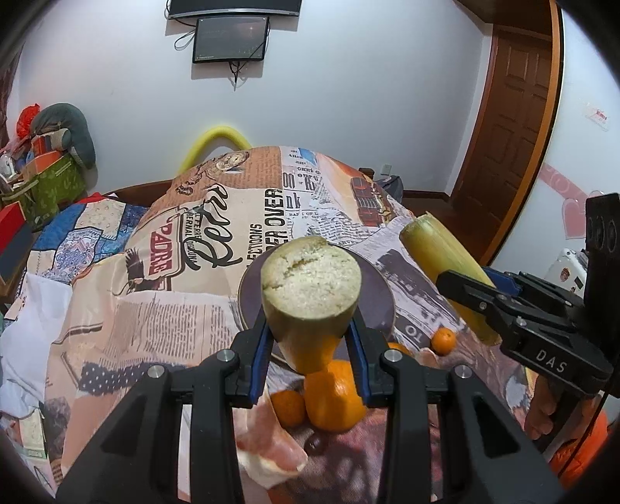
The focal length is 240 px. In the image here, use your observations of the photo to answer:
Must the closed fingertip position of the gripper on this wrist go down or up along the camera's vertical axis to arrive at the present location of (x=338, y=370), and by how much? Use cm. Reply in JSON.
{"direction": "down", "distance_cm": 5.8}

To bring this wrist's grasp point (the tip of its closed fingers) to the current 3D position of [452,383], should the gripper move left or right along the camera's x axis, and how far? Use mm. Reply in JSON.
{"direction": "right", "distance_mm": 46}

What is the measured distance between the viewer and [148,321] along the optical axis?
0.720 feet

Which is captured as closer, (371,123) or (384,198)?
(384,198)

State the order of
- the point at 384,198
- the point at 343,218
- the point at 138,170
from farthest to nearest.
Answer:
the point at 138,170 → the point at 384,198 → the point at 343,218

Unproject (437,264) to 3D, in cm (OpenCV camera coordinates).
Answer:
(8.7, 1.0, 14.7)

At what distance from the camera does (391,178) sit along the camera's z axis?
1607 mm

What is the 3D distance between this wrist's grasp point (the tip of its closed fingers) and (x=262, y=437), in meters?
0.122

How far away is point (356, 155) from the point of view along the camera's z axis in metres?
1.644

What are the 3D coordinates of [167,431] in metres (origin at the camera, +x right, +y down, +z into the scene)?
(-0.041, 0.051, 0.043)

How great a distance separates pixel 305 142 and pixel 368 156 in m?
0.515

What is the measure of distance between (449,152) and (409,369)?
2432 mm

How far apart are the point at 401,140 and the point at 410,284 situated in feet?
5.620

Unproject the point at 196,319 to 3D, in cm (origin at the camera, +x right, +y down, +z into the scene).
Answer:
(-12.9, 7.8, 24.0)

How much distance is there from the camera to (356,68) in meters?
1.189

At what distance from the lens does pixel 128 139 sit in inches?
39.67

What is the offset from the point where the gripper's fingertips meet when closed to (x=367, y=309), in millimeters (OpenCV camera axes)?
(72, 40, 159)

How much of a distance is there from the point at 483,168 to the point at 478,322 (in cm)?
225.3

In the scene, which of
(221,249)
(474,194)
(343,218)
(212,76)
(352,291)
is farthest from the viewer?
(474,194)

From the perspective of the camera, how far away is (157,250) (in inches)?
12.61

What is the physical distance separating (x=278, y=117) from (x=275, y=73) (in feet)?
0.955

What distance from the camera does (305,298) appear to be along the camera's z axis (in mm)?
71

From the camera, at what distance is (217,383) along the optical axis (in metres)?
0.060

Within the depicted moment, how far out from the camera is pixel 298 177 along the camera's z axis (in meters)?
0.599

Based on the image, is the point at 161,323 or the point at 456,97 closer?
the point at 161,323

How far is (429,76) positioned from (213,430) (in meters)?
2.105
